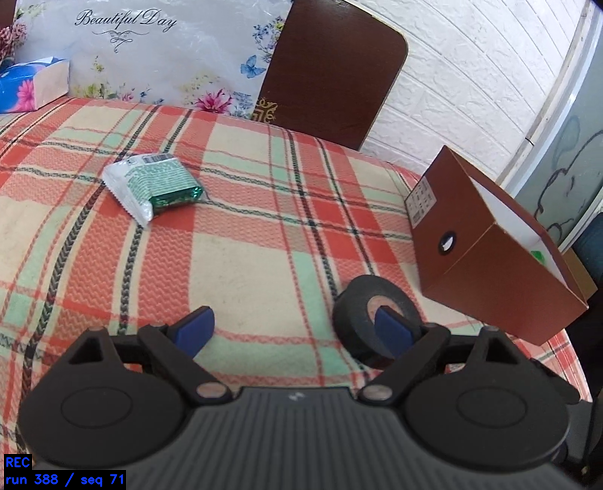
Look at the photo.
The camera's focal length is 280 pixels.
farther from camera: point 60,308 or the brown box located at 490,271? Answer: The brown box located at 490,271
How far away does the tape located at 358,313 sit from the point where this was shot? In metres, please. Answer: About 0.189m
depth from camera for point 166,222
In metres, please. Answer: About 0.199m
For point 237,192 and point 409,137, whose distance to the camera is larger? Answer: Point 409,137
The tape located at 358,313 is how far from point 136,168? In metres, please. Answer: About 0.195m
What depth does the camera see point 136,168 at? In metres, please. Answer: About 0.184m
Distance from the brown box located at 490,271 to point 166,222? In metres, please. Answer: About 0.287m
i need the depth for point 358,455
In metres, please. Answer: About 0.041m
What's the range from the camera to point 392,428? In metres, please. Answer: About 0.046m
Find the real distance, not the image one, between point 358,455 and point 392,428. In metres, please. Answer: About 0.010m
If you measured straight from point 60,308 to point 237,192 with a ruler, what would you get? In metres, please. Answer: About 0.188m
